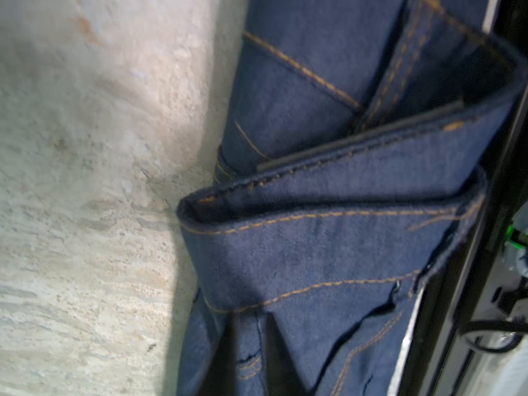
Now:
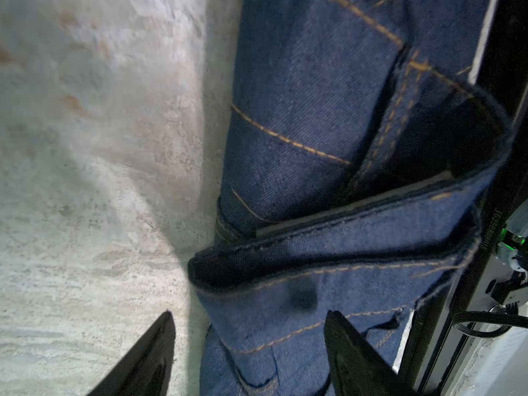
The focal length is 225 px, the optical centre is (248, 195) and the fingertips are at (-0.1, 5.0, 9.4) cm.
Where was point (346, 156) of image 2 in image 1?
[355, 95]
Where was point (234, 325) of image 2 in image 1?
[217, 276]
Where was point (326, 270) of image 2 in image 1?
[319, 213]
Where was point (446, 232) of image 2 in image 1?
[456, 183]
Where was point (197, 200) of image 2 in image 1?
[197, 152]
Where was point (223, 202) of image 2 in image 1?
[225, 142]
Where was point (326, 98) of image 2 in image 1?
[339, 22]
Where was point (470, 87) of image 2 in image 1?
[481, 33]
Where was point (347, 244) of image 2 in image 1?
[352, 184]
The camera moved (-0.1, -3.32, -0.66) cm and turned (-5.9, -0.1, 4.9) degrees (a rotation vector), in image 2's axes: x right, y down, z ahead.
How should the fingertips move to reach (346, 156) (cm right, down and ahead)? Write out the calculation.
Match in image 1: (355, 95)
Lens distortion: small
Corrected for the turn = (355, 95) rotated by (5.9, 0.1, -4.9) degrees = (351, 56)
Parallax in y = 56 − 156 = -100 px
Pixels from centre = 56 − 195 = -139 px
Depth = (focal length × move down − pixels from centre × move ahead) / parallax = (225 × (-3.32) − (-139) × (-0.66)) / (-100) = (-747 − 91.74) / (-100) = -838.74 / (-100) = 8.4 cm
Right of the camera = (x − centre x) × depth / focal length = (346 − 248) × 8.4 / 225 = 3.7 cm
Down from the camera = (y − centre y) × depth / focal length = (156 − 195) × 8.4 / 225 = -1.5 cm
Offset = (right, down, depth) − fingertips = (3.7, -1.5, 8.4) − (-0.1, 5.0, 9.4) = (3.8, -6.5, -1.0) cm
Between the fingers? no
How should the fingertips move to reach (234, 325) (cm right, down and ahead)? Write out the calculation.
Match in image 1: (217, 276)
Lens distortion: small
Corrected for the turn = (217, 276) rotated by (5.9, 0.1, -4.9) degrees = (224, 253)
Parallax in y = 253 − 325 = -72 px
Pixels from centre = 253 − 195 = 58 px
Depth = (focal length × move down − pixels from centre × move ahead) / parallax = (225 × (-3.32) − 58 × (-0.66)) / (-72) = (-747 − (-38.28)) / (-72) = -708.72 / (-72) = 9.8 cm
Right of the camera ≈ -0.6 cm
Down from the camera ≈ 5.3 cm
Offset = (right, down, depth) − fingertips = (-0.6, 5.3, 9.8) − (-0.1, 5.0, 9.4) = (-0.5, 0.3, 0.4) cm
Between the fingers? yes
